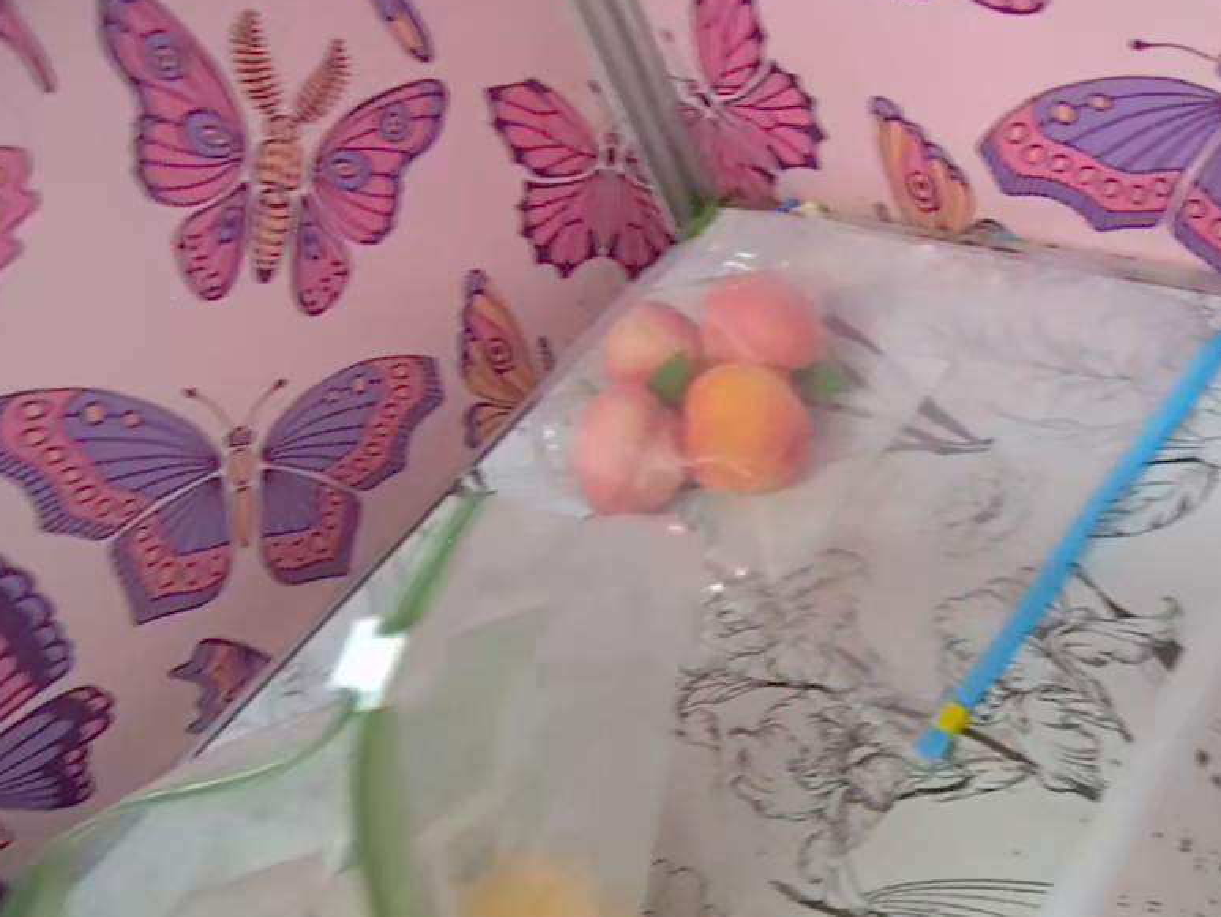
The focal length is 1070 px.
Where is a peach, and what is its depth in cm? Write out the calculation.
Pixel: (745, 411)
Edge pixels: (685, 427), (810, 427)
Span in pixels = 810 - 685 = 125 px
Physical span ≈ 6.8 cm
Distance from the camera = focal length × physical span / span in pixels = 1070 × 6.8 / 125 = 58.2 cm
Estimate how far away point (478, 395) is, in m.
0.83
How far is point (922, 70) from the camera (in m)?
0.65
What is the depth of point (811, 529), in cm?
58.1
